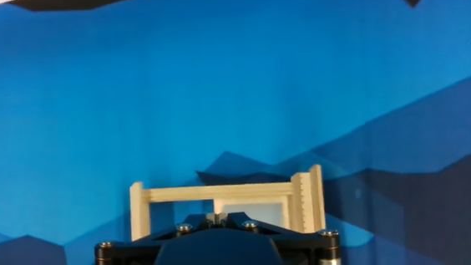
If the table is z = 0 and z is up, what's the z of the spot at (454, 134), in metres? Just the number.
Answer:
0.000
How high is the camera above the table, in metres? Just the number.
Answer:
0.308
